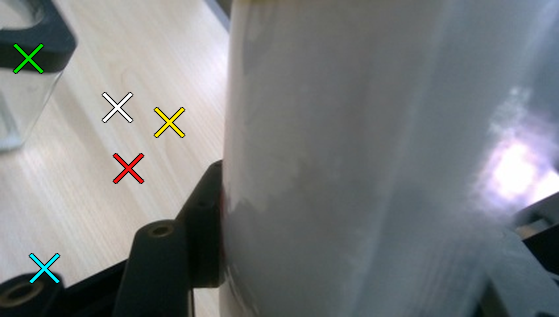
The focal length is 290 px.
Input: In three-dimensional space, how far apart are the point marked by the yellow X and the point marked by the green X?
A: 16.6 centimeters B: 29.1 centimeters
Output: A: 16.6 centimeters
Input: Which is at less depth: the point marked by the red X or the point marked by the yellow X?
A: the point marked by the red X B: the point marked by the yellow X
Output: A: the point marked by the red X
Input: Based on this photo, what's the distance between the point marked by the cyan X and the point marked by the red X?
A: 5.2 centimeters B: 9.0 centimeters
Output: B: 9.0 centimeters
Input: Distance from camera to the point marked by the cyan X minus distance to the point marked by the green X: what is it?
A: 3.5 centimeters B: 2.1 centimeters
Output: B: 2.1 centimeters
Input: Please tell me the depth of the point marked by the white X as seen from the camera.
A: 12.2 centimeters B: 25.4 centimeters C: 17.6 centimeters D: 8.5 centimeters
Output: B: 25.4 centimeters
